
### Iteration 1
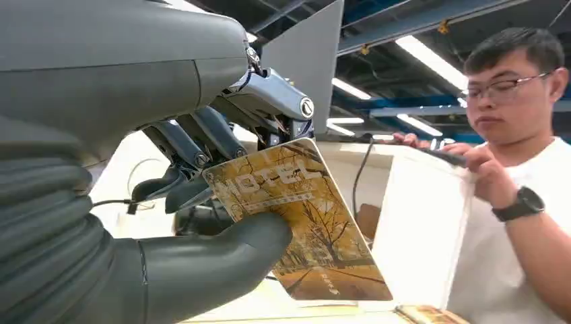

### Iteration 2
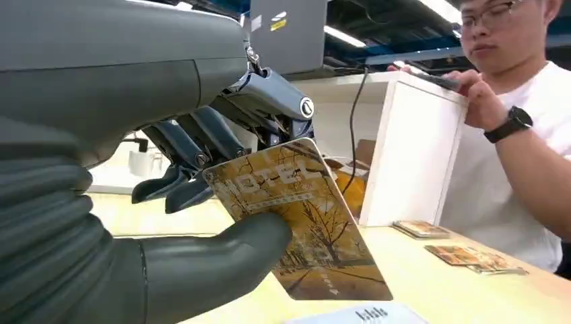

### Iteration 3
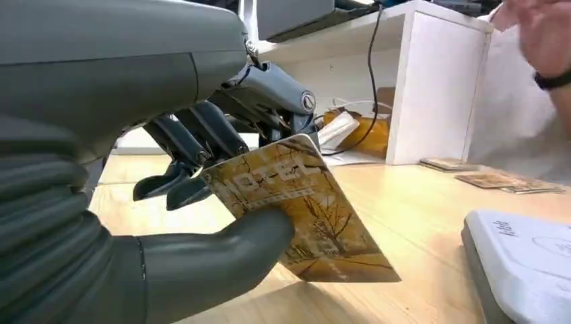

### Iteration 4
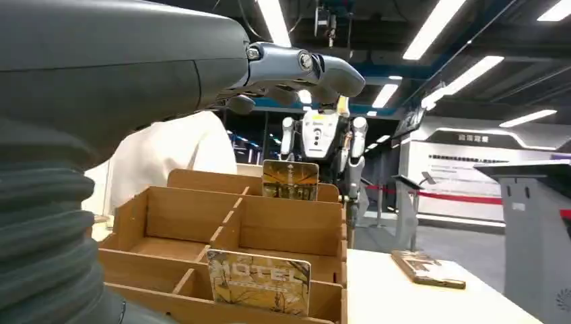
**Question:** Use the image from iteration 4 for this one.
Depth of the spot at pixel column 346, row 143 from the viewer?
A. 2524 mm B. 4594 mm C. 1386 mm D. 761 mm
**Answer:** A. 2524 mm


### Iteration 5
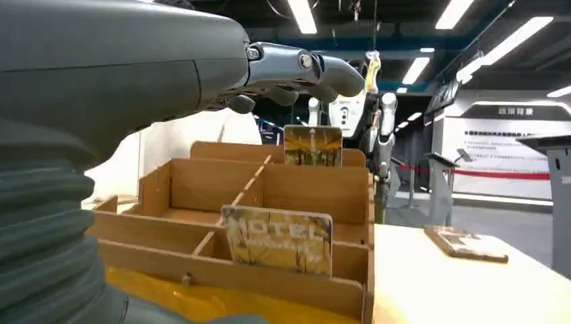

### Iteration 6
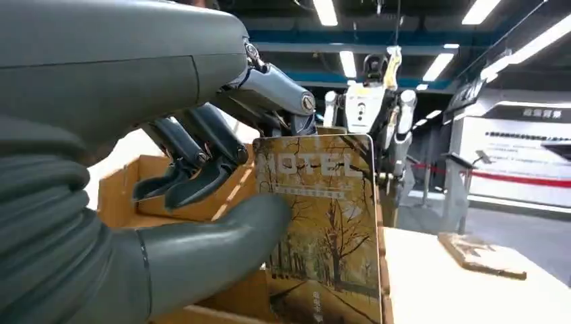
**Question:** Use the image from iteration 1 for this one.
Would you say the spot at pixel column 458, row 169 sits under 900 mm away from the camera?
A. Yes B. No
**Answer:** A. Yes

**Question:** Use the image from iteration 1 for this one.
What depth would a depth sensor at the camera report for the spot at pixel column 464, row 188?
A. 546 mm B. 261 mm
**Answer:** A. 546 mm

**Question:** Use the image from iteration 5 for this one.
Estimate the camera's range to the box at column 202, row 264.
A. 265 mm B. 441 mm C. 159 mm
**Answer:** C. 159 mm

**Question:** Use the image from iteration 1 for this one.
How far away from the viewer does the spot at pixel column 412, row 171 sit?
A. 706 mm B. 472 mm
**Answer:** B. 472 mm

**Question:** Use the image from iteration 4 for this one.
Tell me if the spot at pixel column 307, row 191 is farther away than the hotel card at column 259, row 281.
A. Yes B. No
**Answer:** A. Yes

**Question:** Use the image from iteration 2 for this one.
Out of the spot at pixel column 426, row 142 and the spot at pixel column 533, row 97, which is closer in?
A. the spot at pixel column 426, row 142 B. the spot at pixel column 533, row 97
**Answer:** A. the spot at pixel column 426, row 142

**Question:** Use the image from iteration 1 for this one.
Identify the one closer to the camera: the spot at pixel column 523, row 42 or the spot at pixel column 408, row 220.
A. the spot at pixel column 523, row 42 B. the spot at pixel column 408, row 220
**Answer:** B. the spot at pixel column 408, row 220

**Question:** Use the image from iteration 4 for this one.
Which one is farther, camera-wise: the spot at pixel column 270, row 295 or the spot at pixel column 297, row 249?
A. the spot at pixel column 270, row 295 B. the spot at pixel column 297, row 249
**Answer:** B. the spot at pixel column 297, row 249

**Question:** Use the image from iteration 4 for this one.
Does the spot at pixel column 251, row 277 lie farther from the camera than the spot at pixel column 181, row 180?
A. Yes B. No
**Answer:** B. No

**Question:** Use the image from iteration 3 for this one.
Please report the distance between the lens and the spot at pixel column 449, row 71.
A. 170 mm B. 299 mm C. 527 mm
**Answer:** C. 527 mm

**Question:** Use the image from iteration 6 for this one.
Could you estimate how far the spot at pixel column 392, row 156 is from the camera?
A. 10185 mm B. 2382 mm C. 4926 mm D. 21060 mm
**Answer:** B. 2382 mm

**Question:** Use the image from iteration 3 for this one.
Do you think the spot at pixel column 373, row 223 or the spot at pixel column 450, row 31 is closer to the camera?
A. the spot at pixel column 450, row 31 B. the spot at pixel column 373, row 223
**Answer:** B. the spot at pixel column 373, row 223

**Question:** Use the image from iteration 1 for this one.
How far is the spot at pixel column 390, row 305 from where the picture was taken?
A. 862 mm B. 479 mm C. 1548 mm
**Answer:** B. 479 mm

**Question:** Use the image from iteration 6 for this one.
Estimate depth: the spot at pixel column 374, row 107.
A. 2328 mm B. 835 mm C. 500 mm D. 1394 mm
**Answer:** A. 2328 mm

